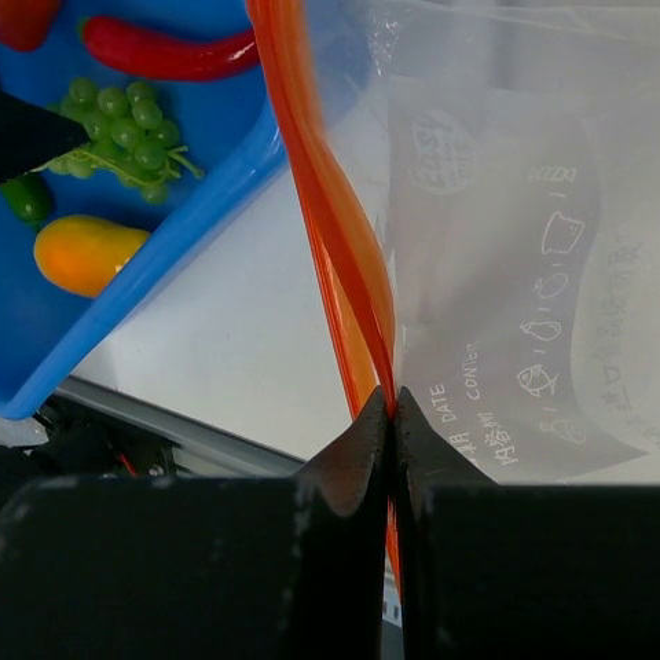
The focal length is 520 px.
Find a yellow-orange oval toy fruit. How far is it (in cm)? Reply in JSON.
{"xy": [80, 250], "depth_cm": 37.1}
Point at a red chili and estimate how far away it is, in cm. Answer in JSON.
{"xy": [132, 48], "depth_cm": 33.3}
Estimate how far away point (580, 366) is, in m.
0.31
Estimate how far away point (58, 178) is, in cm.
42.5
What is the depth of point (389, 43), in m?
0.29
